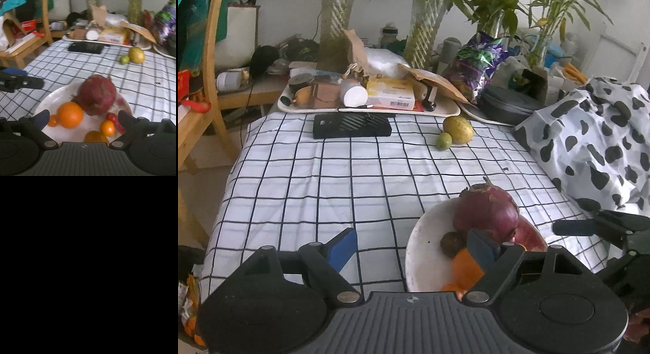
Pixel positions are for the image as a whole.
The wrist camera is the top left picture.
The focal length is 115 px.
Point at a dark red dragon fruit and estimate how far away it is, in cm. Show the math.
Location: (97, 94)
Opposite edges: (81, 83), (112, 106)
Apparent span = √((112 − 81)² + (106 − 83)²) = 39 px
Real span ≈ 6.9 cm
Distance = focal length × real span ÷ apparent span = 115 × 6.9 ÷ 39 = 20.3 cm
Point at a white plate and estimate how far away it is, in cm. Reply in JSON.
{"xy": [49, 99], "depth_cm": 25.4}
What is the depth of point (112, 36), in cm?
45.0
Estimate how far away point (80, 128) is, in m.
0.221
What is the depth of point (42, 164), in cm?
3.9
